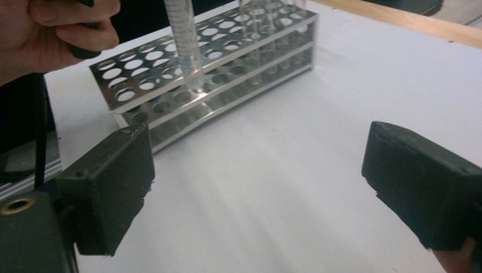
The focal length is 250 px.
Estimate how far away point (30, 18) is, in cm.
19.1
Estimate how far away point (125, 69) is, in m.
0.250
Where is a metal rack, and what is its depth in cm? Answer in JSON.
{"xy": [148, 97], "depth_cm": 22.1}
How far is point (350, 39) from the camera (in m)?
0.371
